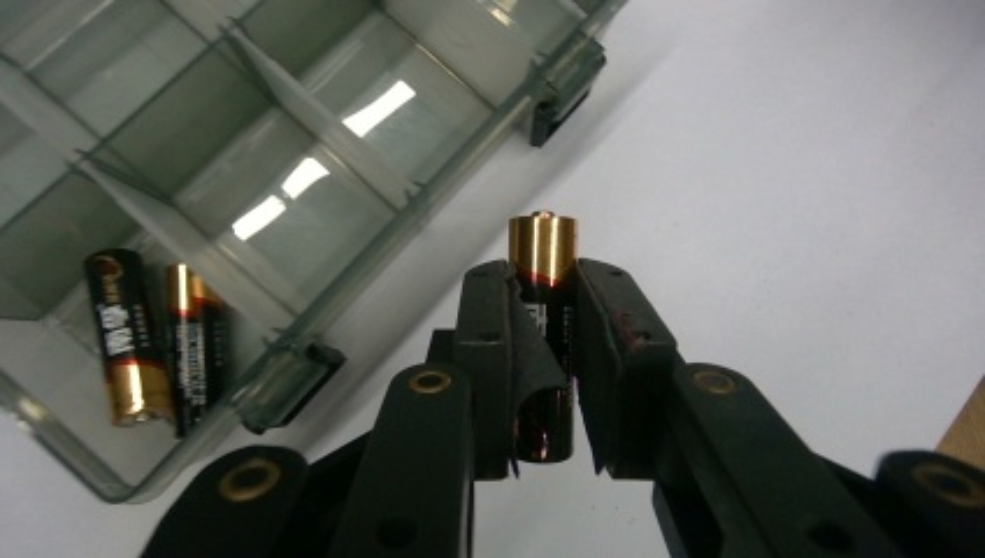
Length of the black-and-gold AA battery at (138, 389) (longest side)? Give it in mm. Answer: 49 millimetres
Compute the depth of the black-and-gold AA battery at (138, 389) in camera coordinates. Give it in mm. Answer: 130 millimetres
